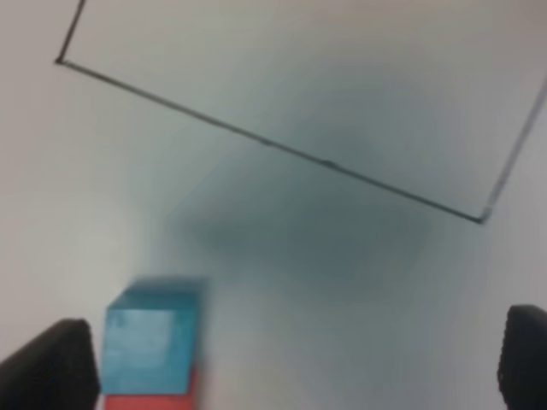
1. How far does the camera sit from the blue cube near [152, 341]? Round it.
It's 23 centimeters away.
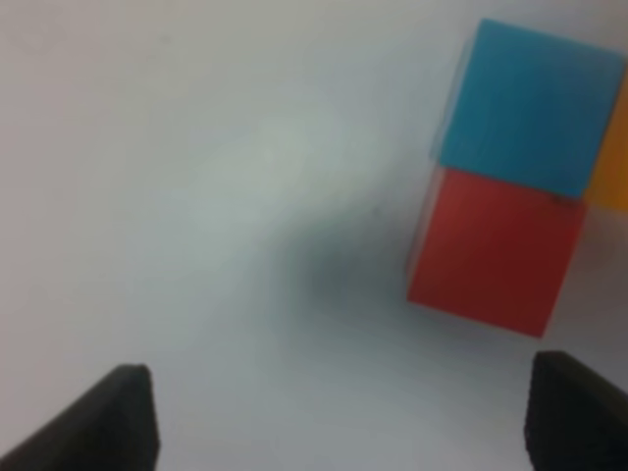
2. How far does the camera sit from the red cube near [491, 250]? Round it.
It's 17 centimeters away.
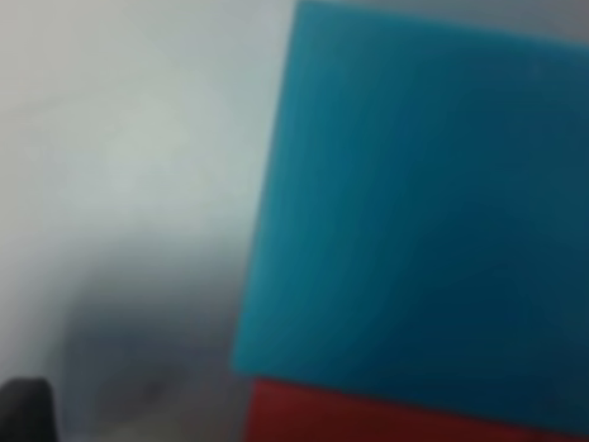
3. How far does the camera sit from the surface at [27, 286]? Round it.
It's 13 centimeters away.
